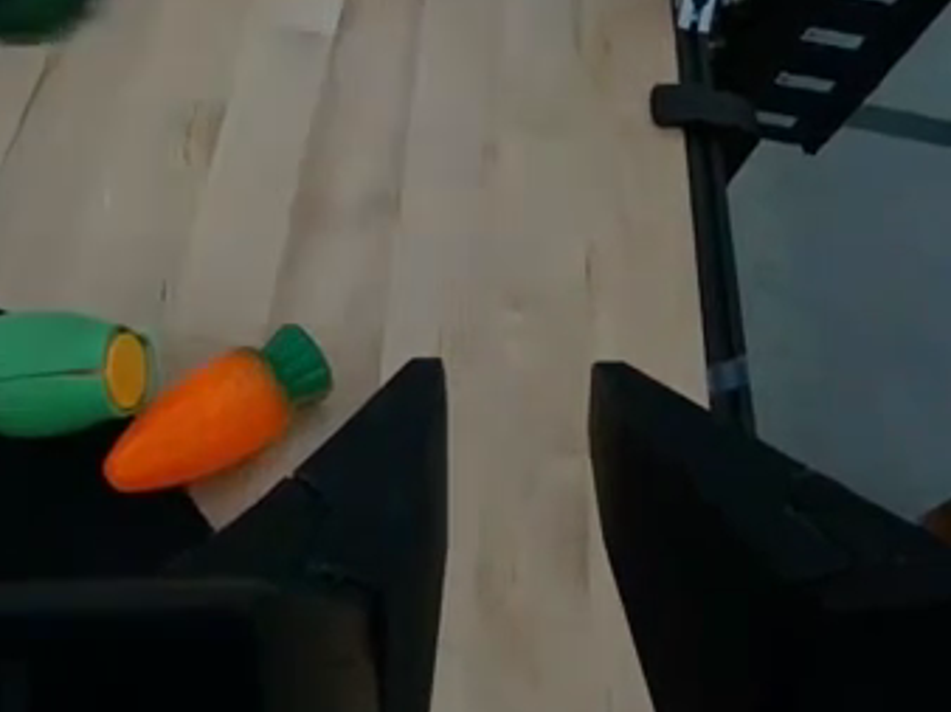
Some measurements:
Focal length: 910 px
### If the photo were rotated a quarter turn clockwise, would the orange toy carrot end up nearer the bottom or top?
Top.

### After the wrist spins the camera half a turn around its viewing axis, where would the orange toy carrot be relative to the lime-green toy fruit at <35, 372>: left or right?
Left.

### Would panning the wrist camera slightly left bring the lime-green toy fruit at <35, 372> nearer the image centre?
Yes.

